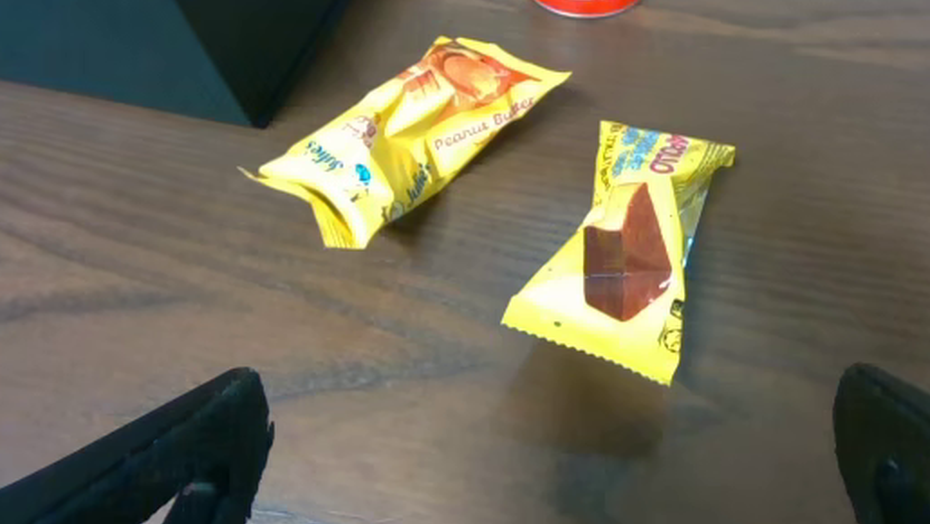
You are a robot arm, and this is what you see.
what's the forward distance to the yellow packet at x=385, y=156 from the fingertips along the gripper's pointing direction
A rough figure will do. Answer in a sentence.
=> To be level with the yellow packet at x=385, y=156, the gripper must still advance 5 inches.
Which way is the yellow packet at x=385, y=156 from the gripper, left or right? Answer in a sentence.
=> Horizontally, the yellow packet at x=385, y=156 is offset from the gripper to the left.
